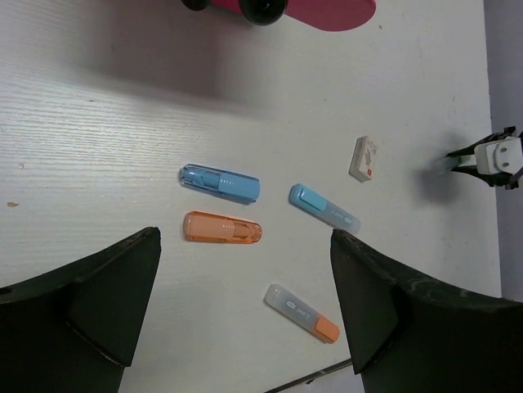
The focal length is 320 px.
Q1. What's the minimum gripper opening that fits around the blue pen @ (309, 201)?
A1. 0.024 metres

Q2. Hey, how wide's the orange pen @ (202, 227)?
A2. 0.025 metres

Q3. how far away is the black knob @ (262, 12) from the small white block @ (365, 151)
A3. 0.288 metres

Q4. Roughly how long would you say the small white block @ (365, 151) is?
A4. 0.057 metres

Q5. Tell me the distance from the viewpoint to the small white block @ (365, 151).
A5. 0.434 metres

